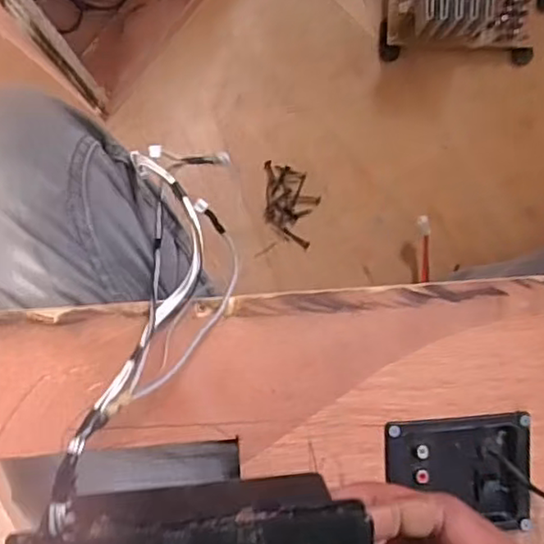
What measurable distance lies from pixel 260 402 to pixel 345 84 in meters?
0.324

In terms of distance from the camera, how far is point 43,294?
365mm

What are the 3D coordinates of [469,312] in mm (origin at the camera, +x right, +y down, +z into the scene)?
(121, 25, 408)

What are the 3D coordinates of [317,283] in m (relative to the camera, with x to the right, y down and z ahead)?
(0.041, 0.011, 0.596)

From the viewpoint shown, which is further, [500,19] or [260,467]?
[500,19]

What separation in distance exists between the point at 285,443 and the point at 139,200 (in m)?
0.176

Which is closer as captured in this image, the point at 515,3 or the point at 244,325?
the point at 244,325

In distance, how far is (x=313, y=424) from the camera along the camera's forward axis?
397mm

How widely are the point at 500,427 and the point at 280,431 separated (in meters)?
0.143

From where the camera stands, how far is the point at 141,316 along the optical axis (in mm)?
371

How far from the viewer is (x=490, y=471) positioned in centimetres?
42.3

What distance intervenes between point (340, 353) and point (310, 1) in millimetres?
349

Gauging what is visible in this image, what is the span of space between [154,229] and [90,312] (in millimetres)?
74

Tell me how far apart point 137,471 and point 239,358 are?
0.093 metres

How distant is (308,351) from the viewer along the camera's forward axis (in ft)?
1.283

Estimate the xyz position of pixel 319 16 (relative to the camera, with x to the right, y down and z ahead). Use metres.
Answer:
(0.042, -0.229, 0.582)

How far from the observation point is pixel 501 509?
42.7 cm

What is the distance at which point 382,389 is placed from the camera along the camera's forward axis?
1.320ft

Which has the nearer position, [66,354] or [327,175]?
[66,354]

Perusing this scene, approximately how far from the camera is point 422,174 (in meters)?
0.596

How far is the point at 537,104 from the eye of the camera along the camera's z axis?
596 mm
